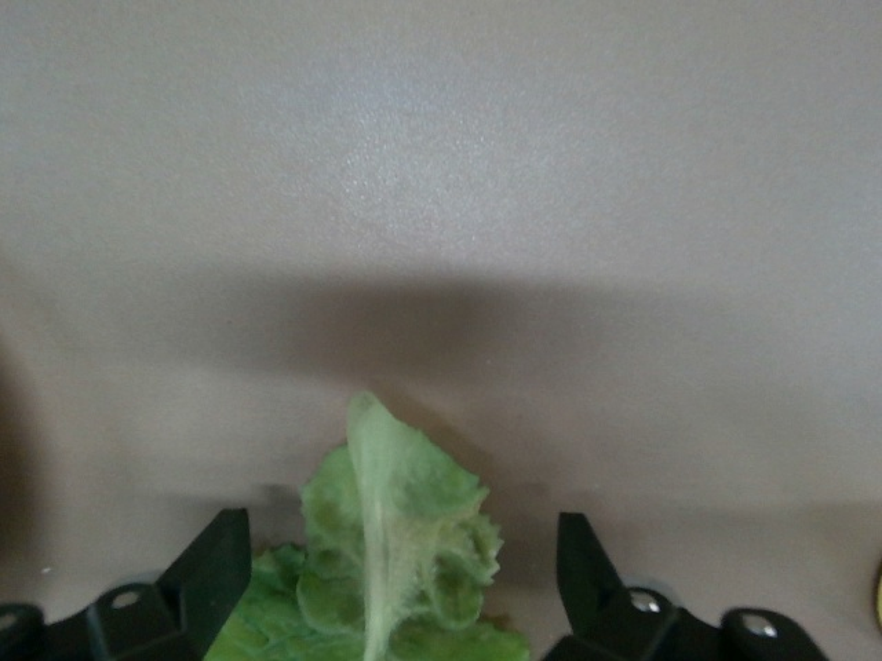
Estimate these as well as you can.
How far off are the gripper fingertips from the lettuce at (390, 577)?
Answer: 18 millimetres away.
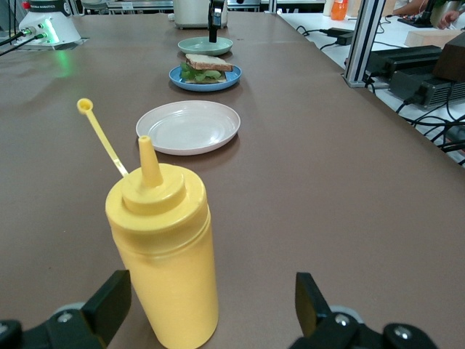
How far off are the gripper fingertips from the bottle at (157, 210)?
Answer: 52 millimetres away.
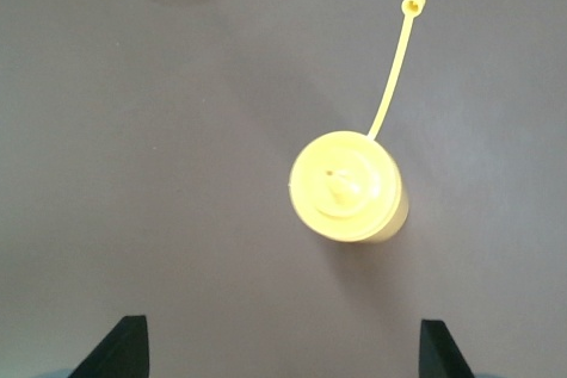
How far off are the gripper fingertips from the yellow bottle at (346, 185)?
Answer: 101 millimetres away.
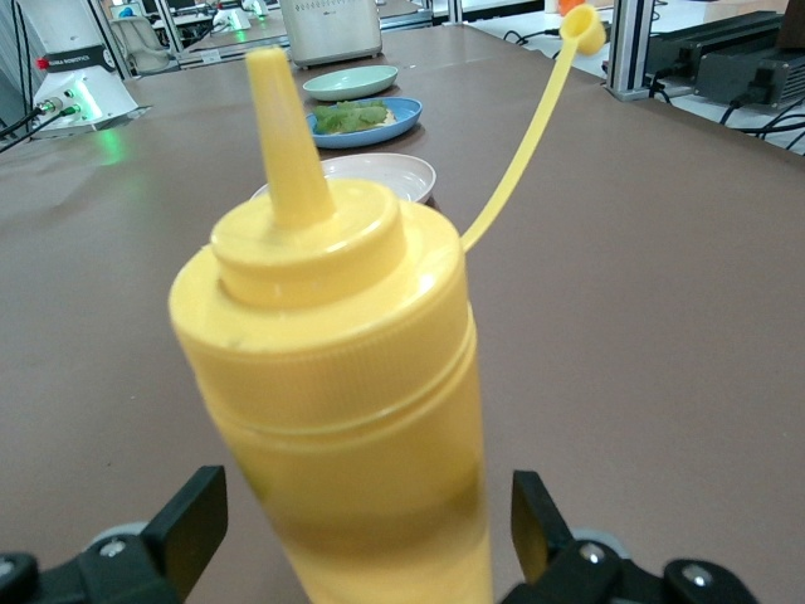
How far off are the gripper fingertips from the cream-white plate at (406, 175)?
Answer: 433 millimetres away.
